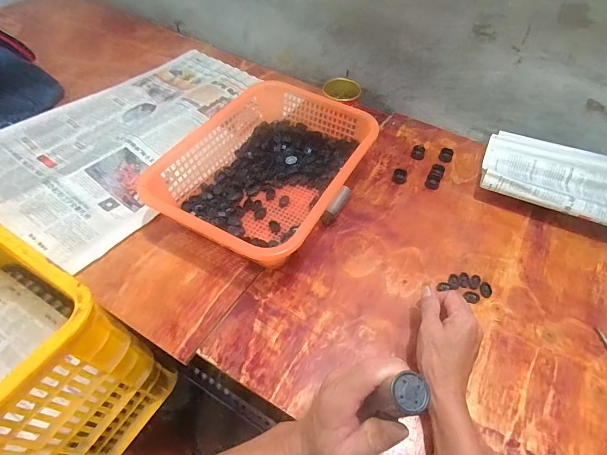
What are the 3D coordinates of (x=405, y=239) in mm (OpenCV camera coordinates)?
(165, 19, 549)

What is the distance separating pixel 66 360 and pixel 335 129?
0.52 metres

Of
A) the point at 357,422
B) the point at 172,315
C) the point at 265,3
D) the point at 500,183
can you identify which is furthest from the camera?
the point at 265,3

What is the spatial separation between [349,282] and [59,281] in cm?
35.7

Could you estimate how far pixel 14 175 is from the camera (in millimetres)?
652

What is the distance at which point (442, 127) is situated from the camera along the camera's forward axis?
720 mm

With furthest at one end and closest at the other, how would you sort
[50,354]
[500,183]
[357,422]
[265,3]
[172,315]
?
1. [265,3]
2. [500,183]
3. [172,315]
4. [50,354]
5. [357,422]

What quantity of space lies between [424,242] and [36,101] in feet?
2.63

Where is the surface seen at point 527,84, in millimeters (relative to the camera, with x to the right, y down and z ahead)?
(388, -247, 570)

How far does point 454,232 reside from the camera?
1.819ft

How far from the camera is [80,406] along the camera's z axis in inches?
18.56

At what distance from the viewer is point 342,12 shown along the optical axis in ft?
2.20

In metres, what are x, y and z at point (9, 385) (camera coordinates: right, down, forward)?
(-0.286, 0.155, 0.384)

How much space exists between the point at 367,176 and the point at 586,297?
1.280ft

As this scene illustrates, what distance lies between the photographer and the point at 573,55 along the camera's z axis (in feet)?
1.65

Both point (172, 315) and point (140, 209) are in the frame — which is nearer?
point (172, 315)

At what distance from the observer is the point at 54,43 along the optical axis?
3.006ft

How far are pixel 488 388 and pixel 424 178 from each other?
0.36 m

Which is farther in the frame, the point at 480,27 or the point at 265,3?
the point at 265,3

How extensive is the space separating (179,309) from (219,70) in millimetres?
585

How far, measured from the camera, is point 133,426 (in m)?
0.61

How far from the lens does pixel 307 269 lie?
53.1cm
